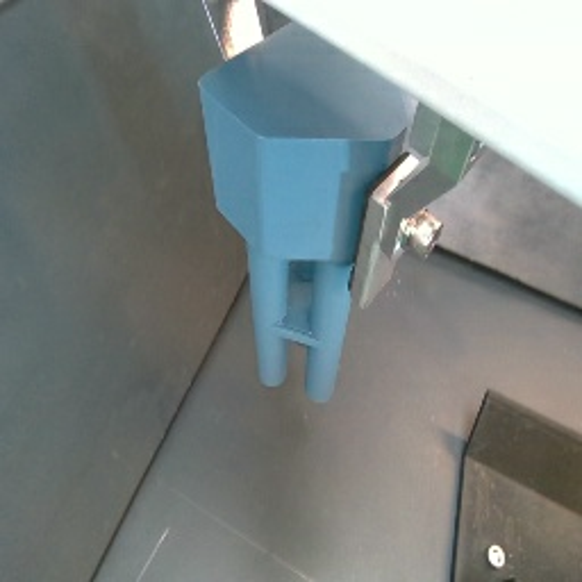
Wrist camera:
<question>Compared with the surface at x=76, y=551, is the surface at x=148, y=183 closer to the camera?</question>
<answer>No.</answer>
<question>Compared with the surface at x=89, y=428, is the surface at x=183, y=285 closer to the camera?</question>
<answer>No.</answer>
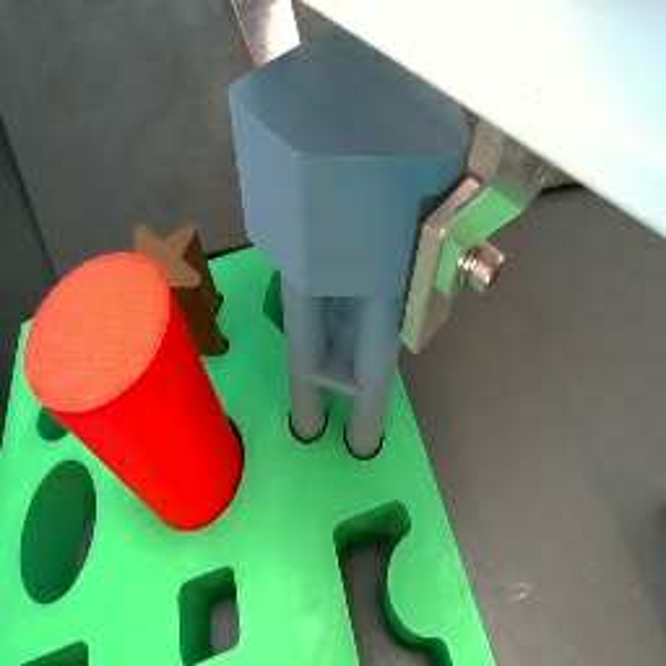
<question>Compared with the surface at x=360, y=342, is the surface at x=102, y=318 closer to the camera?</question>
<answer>Yes.</answer>
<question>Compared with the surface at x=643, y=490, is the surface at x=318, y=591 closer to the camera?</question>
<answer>Yes.</answer>
